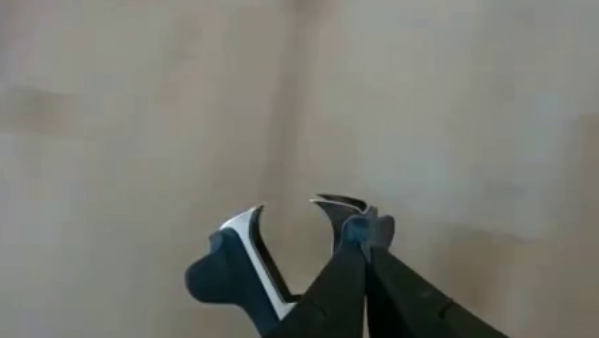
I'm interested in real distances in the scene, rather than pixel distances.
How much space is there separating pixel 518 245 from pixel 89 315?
0.575ft

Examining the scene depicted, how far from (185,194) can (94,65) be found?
7.0 cm

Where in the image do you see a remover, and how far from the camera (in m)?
(242, 263), 0.150 m

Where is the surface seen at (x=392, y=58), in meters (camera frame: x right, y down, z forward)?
(0.040, -0.047, 0.188)

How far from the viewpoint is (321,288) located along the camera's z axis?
79mm

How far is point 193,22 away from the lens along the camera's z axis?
19.7cm

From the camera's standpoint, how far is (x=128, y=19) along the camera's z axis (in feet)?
0.651

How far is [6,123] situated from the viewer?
0.193 metres

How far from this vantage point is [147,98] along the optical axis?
191 millimetres

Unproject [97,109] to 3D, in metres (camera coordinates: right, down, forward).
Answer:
(-0.086, -0.025, 0.191)

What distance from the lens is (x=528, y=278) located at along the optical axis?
0.168 metres

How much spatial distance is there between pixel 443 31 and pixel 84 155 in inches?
6.40

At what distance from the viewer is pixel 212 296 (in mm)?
157

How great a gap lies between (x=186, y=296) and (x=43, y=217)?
0.225 ft

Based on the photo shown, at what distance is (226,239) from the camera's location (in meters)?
0.152
